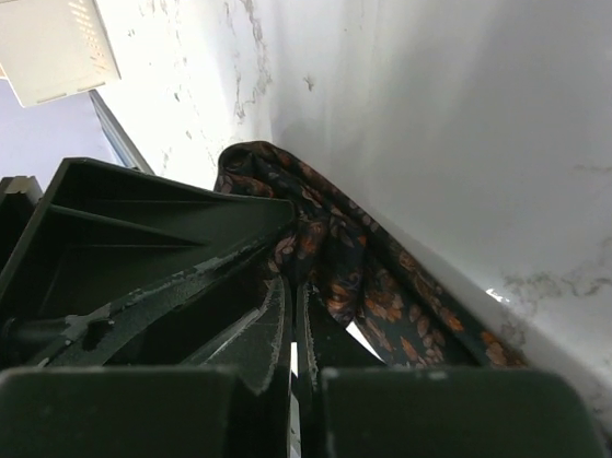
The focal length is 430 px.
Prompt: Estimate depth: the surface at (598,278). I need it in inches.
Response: Maybe 3.2 inches.

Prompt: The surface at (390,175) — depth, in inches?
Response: 4.8 inches, roughly.

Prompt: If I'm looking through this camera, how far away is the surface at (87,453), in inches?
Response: About 1.2 inches.

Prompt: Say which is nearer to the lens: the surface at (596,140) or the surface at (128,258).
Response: Pretty sure it's the surface at (596,140).

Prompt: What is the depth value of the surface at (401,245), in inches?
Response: I'd estimate 5.2 inches.

